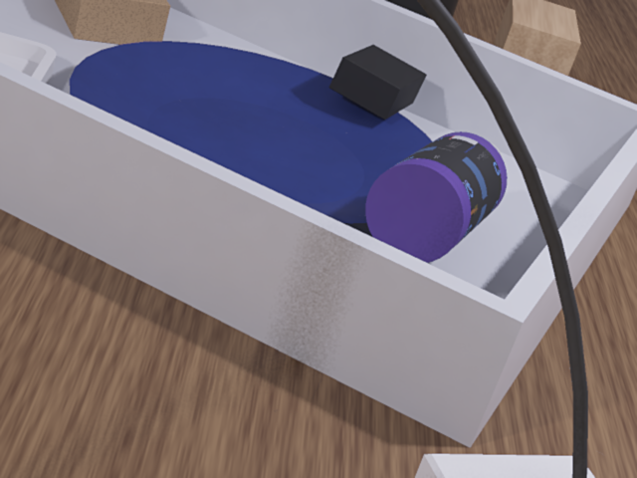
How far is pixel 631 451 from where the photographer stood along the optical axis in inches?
25.70

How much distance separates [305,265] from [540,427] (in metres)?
0.15

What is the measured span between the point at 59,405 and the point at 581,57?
86.1cm

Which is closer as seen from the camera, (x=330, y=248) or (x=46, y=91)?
(x=330, y=248)

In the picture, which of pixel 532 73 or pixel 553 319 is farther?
pixel 532 73

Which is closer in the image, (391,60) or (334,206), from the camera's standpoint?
(334,206)

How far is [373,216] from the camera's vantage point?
701 millimetres

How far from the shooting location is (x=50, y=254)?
66.2cm

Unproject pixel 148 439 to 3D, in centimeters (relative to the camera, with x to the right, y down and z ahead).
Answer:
(-7.5, 8.8, 55.1)

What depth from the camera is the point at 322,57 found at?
1.01 meters

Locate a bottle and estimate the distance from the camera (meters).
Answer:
[437,195], 0.683 meters

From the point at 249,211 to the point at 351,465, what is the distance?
0.14 m

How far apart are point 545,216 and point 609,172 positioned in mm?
362

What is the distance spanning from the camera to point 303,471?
56.2cm

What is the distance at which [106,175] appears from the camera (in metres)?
0.65

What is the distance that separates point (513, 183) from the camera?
92.1 cm

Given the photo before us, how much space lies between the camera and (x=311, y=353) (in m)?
0.64

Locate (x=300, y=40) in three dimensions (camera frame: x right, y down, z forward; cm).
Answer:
(-1.5, -16.1, 101.1)
